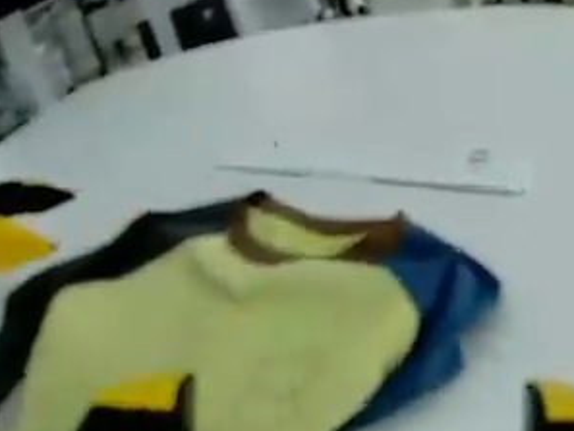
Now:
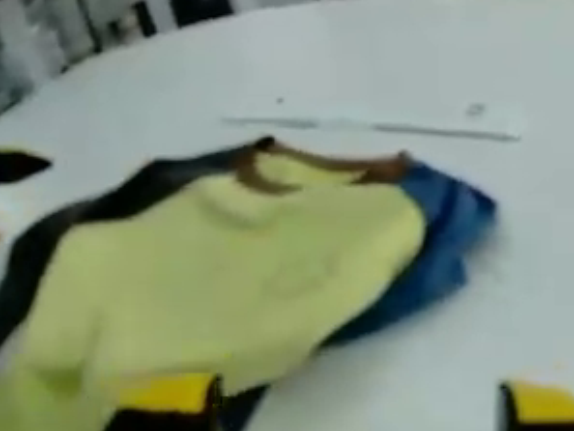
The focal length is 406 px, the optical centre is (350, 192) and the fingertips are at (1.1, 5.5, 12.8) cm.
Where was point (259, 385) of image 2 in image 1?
out of view
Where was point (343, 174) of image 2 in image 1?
[337, 239]
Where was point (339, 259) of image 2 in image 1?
[329, 349]
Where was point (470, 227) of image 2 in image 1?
[469, 310]
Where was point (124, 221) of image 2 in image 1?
[115, 281]
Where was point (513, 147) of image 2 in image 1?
[516, 201]
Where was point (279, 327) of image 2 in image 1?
[267, 422]
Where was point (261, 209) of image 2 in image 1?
[251, 279]
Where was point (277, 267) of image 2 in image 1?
[266, 351]
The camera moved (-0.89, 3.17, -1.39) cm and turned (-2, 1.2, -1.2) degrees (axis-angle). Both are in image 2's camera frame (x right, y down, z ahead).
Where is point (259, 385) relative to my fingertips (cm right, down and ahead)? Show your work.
In image 1: out of view, so can't triangulate
Depth ~ 16.0 cm
Right of the camera ~ -4.0 cm
Down from the camera ~ 8.4 cm
From the fingertips = (right, down, depth) - fingertips = (-4.0, 8.4, 16.0) - (1.1, 5.5, 12.8) = (-5.1, 2.9, 3.2) cm
Between the fingers? no
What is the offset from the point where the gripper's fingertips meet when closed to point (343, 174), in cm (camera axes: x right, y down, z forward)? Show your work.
In image 1: (337, 239)
Lens distortion: small
Without the rotation = (337, 239) rotated by (2, -1.2, 1.2) degrees = (328, 224)
Shift in y = 224 - 174 = 50 px
Pixels from centre = 224 - 192 = 32 px
Depth = (focal length * move down - pixels from centre * move ahead) / shift = (406 * 3.17 - 32 * (-1.39)) / 50 = (1287.02 - (-44.48)) / 50 = 1331.5 / 50 = 26.6 cm
Right of the camera = (x - centre x) * depth / focal length = (343 - 350) * 26.6 / 406 = -0.5 cm
Down from the camera = (y - centre y) * depth / focal length = (174 - 192) * 26.6 / 406 = -1.2 cm
From the fingertips = (right, down, depth) - fingertips = (-0.5, -1.2, 26.6) - (1.1, 5.5, 12.8) = (-1.6, -6.7, 13.8) cm
Between the fingers? no
